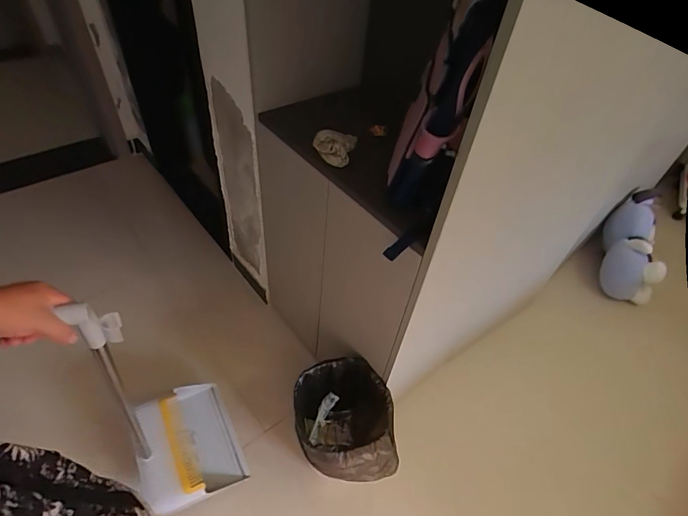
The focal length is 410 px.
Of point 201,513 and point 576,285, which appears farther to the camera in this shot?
point 576,285

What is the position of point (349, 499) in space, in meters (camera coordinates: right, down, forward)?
(0.014, 0.684, 1.161)

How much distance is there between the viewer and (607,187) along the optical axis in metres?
1.059

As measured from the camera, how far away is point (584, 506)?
1.125 meters

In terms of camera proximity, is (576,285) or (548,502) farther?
(576,285)

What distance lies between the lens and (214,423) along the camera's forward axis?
46.10 inches

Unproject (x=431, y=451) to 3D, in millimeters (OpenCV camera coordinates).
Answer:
(260, 574, 1214)

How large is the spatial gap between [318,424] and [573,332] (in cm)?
97.4

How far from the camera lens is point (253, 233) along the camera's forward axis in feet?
4.526

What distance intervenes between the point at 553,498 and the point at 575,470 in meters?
0.106

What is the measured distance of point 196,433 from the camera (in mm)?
1127

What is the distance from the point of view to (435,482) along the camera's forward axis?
1181mm

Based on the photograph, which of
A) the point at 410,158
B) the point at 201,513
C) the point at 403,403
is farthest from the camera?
the point at 403,403

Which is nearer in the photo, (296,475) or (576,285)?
(296,475)

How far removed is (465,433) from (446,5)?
1119 millimetres

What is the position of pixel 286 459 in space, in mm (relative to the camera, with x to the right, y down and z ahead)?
(-169, 591, 1205)

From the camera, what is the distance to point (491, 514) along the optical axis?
1.130 m

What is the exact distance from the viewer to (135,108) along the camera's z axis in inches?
77.04

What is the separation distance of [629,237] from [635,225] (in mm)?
44

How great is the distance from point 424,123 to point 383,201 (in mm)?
203

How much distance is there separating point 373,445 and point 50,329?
707 millimetres

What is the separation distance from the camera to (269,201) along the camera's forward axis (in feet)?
4.010

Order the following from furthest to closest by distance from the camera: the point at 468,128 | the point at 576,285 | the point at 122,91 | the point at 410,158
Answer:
the point at 122,91, the point at 576,285, the point at 410,158, the point at 468,128
